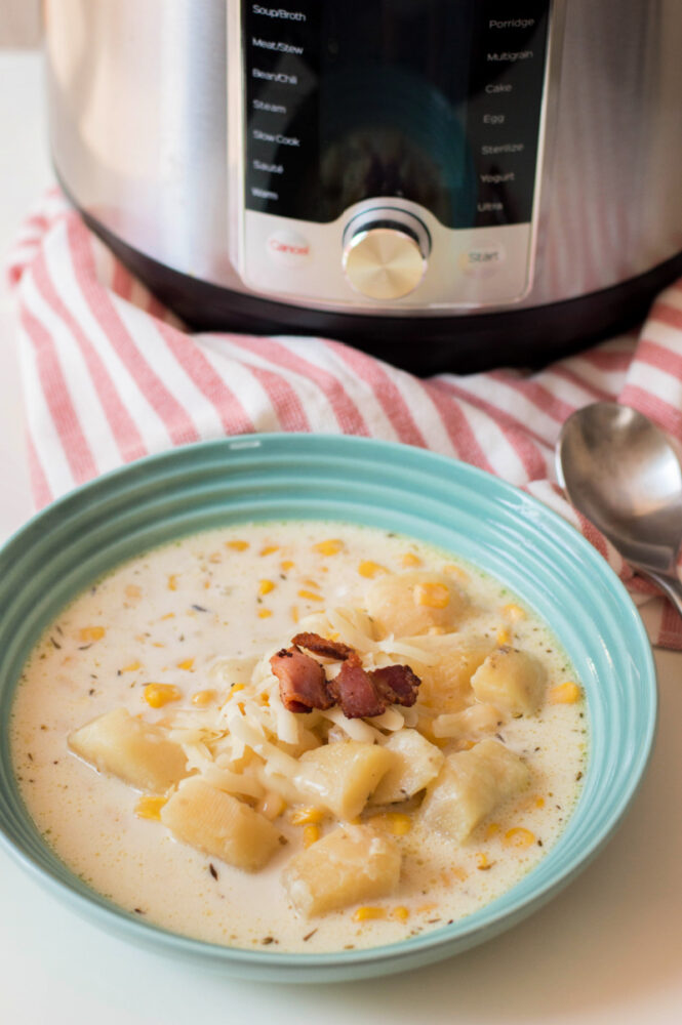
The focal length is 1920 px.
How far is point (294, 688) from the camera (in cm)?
58.4
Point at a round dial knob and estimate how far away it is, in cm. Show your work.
Pixel: (385, 256)
Edge pixels: (349, 281), (425, 230)
Apparent size = √((425 − 349)² + (281 − 230)²) = 92 px
True size ≈ 3.3 cm
Depth = focal length × true size ÷ apparent size = 1920 × 3.3 ÷ 92 = 68.9 cm
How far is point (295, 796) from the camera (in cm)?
57.8
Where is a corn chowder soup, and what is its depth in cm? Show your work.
Pixel: (299, 735)
Edge pixels: (12, 731), (583, 743)
Apparent size = √((583 − 12)² + (743 − 731)²) = 571 px
True size ≈ 17.6 cm
Depth = focal length × true size ÷ apparent size = 1920 × 17.6 ÷ 571 = 59.2 cm
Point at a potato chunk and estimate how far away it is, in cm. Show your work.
Pixel: (130, 750)
Edge pixels: (75, 730), (187, 773)
Apparent size = √((187 − 75)² + (773 − 730)²) = 120 px
True size ≈ 3.7 cm
Depth = focal length × true size ÷ apparent size = 1920 × 3.7 ÷ 120 = 59.2 cm
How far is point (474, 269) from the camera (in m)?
0.708
